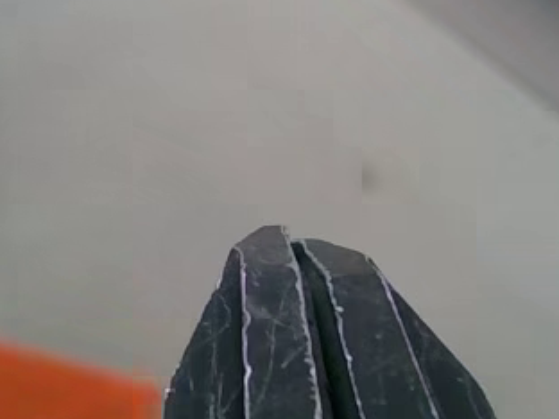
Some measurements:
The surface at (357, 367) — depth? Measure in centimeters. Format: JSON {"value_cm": 6.5}
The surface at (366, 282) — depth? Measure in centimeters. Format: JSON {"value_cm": 7.7}
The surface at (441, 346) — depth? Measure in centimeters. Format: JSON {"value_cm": 7.0}
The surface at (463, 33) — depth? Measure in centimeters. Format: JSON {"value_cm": 20.5}
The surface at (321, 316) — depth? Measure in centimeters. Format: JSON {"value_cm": 7.3}
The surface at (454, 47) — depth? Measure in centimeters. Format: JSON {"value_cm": 20.0}
